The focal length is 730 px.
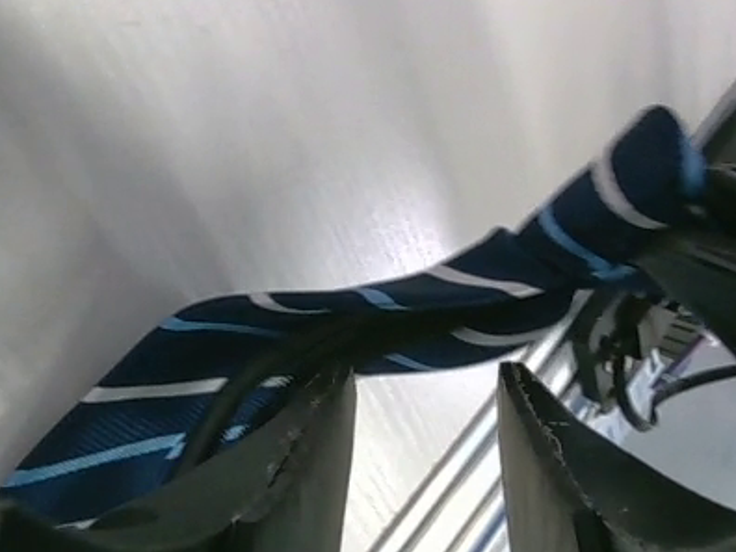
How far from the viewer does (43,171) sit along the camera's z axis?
15.0cm

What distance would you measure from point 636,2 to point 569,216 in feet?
0.695

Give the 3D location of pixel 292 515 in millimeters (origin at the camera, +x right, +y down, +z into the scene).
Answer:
(-9, 29, 89)

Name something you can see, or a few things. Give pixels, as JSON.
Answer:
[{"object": "tie", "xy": [387, 315]}]

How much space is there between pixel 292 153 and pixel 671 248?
0.105m

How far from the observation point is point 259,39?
0.176 meters

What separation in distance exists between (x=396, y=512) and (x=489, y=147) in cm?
13.8

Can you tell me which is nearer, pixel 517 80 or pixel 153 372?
pixel 153 372

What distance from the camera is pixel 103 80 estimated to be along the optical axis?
0.153m

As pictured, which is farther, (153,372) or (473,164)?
(473,164)

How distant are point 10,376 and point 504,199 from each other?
6.78 inches

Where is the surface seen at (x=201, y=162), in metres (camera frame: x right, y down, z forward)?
(-0.039, -0.027, 0.174)

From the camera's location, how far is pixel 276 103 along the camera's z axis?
0.605ft

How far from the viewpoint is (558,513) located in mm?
80

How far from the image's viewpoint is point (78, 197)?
15.6cm

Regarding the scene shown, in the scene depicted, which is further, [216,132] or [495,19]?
[495,19]

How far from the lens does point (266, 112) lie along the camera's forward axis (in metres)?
0.183

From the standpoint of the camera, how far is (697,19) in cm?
34.2
